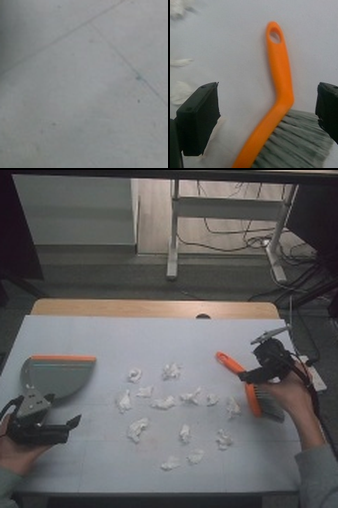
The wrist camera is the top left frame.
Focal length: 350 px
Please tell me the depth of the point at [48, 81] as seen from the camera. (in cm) Close to 17.1 cm.
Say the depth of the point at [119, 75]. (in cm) About 17.3 cm from the camera.
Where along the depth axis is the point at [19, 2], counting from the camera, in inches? It's roughly 7.6 in from the lens.
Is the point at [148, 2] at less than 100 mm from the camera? No.
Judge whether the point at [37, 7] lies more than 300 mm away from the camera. No.
